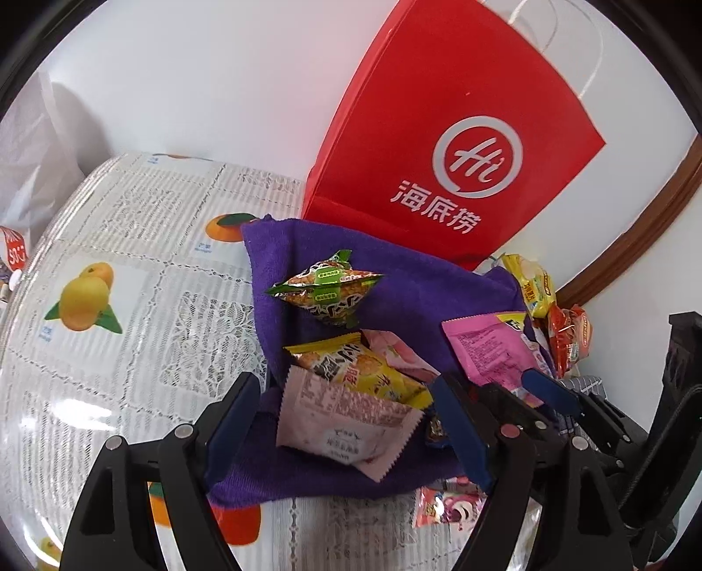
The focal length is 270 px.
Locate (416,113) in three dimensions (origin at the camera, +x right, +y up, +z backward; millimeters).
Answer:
(50, 139, -156)

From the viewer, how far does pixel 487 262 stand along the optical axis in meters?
0.414

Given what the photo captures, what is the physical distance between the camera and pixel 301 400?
0.466 feet

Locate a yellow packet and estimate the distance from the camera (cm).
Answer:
(359, 368), 15.7 cm

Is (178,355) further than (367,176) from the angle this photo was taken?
No

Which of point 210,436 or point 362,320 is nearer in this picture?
point 210,436

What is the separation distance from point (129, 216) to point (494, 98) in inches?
13.17

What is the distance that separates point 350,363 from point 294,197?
226 mm

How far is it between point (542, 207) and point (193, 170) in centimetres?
39.8

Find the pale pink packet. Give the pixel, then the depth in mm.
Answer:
(346,423), 139 mm

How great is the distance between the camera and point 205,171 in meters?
0.263

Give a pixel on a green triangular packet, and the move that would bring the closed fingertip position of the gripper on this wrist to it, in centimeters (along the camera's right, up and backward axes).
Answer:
(326,291), offset (-1.3, 4.3, -3.9)

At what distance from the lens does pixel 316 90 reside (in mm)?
226

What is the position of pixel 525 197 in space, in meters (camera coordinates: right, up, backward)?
(0.178, 0.107, -0.210)

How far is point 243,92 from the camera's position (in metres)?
0.216

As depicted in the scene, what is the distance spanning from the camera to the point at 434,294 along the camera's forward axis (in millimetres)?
291

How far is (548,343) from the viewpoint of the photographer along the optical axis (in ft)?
1.263

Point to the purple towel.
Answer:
(412, 280)

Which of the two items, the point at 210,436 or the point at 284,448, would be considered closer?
the point at 210,436

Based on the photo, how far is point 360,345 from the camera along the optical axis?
190 mm

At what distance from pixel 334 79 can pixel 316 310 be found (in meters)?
0.250

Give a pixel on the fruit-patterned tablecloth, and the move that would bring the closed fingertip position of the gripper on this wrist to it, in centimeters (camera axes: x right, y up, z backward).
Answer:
(145, 280), offset (-16.2, 5.4, -4.3)
